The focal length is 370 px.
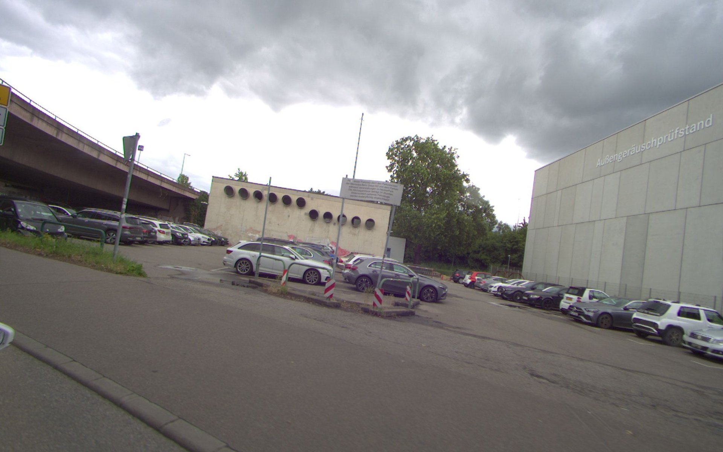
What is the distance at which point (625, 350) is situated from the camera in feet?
36.5

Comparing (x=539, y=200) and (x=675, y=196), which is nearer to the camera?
(x=675, y=196)

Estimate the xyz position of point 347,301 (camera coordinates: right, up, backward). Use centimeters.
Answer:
(-49, -198, -1170)

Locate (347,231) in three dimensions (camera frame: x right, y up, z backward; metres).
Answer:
(-1.63, 0.43, -39.69)

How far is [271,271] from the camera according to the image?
15238 mm

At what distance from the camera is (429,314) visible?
1195 centimetres

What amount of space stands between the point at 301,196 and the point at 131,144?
1199 inches

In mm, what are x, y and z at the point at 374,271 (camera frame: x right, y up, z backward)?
(476, -1403, -15441)

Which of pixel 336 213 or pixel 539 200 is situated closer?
pixel 336 213

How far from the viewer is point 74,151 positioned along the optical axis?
34.7m

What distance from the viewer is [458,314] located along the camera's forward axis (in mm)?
13114

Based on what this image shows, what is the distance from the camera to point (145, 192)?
5127 cm

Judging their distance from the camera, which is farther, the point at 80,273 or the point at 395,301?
the point at 395,301

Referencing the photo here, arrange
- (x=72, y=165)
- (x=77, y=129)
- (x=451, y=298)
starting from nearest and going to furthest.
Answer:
(x=451, y=298)
(x=77, y=129)
(x=72, y=165)

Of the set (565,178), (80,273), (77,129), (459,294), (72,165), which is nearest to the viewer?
(80,273)

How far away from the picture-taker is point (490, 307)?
55.5 ft

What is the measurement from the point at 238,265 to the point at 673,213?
3186 centimetres

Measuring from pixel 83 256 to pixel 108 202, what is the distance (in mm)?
58252

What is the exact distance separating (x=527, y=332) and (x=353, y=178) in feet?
23.0

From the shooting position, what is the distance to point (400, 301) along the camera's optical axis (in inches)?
505

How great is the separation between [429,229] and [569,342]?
117ft

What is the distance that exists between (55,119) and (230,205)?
1538cm

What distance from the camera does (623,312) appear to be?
51.9ft
